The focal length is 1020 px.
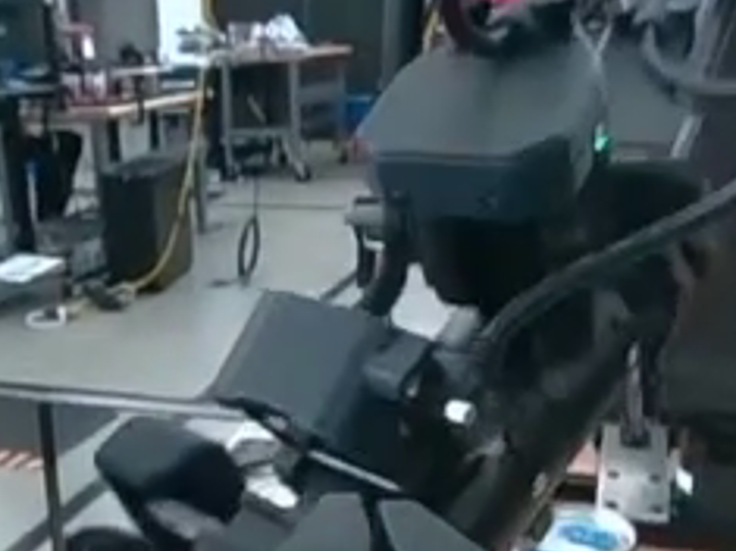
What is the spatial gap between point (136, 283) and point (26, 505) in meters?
1.94

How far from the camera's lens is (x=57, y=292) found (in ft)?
14.15

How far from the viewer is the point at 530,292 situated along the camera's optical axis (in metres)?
0.28

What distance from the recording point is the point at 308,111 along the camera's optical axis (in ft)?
19.91

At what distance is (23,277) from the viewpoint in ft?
13.69

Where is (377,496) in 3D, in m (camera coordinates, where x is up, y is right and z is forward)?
(-0.054, 0.002, 0.247)

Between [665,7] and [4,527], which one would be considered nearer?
[665,7]

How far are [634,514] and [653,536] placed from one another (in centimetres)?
2.1

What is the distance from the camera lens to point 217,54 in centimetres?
558.7

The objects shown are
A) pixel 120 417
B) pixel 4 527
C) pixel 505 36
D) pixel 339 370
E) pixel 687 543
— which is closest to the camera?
pixel 339 370

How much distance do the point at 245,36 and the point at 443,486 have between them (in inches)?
225.84

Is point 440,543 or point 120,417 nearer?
point 440,543

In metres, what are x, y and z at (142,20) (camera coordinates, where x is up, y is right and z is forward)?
(1.382, -1.241, 5.566)

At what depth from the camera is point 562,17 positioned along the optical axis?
29.4cm

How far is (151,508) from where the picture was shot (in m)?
0.31

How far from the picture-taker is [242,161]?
19.669ft

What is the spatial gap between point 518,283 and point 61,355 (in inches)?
141.47

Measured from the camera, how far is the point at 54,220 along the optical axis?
496.7 centimetres

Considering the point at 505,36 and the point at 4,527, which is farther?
the point at 4,527

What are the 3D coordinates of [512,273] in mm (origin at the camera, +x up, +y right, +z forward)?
(0, 38, 282)

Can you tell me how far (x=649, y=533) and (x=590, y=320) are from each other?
47.2 cm

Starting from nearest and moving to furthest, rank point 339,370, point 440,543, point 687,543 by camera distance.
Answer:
point 440,543 → point 339,370 → point 687,543

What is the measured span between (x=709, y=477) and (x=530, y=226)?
51.2 centimetres
